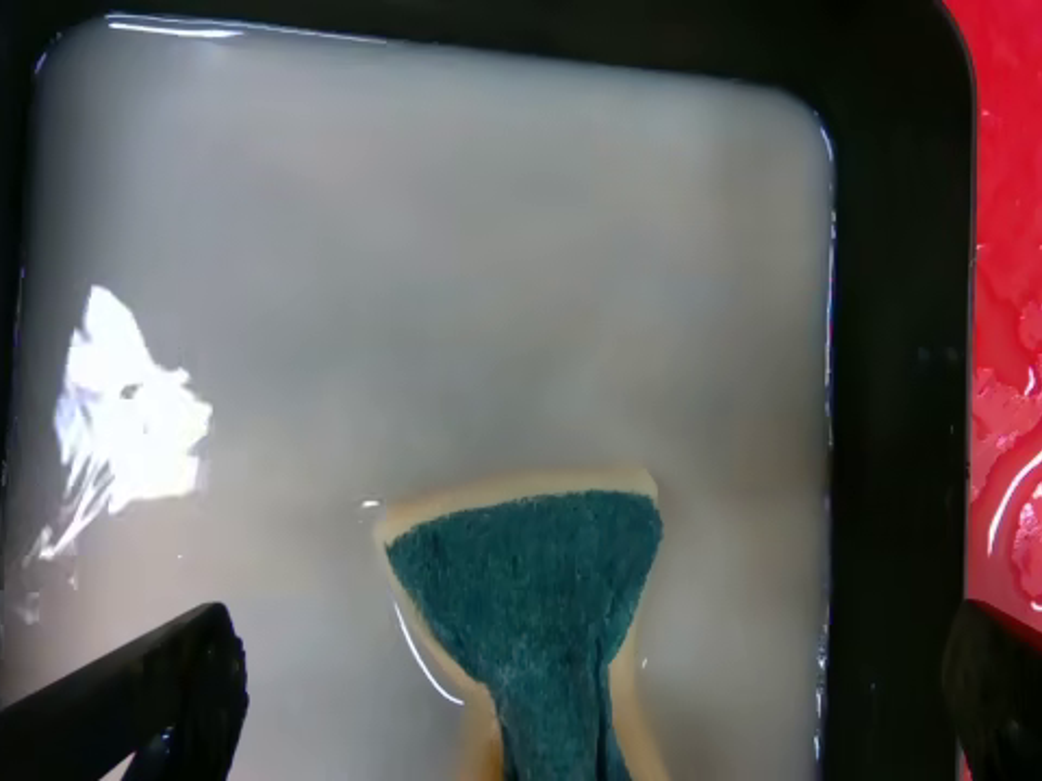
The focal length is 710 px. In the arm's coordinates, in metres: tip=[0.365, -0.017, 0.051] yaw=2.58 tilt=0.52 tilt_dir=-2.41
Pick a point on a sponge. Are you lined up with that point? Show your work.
Sponge: pixel (519, 552)
Spot straight below the gripper: (570, 602)
Offset right in the image: about -0.008 m
Offset up in the image: about 0.008 m
Image right, in the arm's axes = (cos(yaw), sin(yaw)) = (cos(2.58), sin(2.58)) = (-0.846, 0.533)
Image up, in the arm's axes = (-sin(yaw), cos(yaw)) = (-0.533, -0.846)
Move = offset right * image right + offset up * image up = -0.008 * (-0.846, 0.533) + 0.008 * (-0.533, -0.846) = (0.003, -0.011) m
Target = tip + move = (0.365, -0.017) + (0.003, -0.011) = (0.368, -0.028) m
Distance to move = sqrt(0.003^2 + (-0.011)^2) = 0.011 m
Lined up (within 0.02 m)? 0.011 < 0.02, so yes
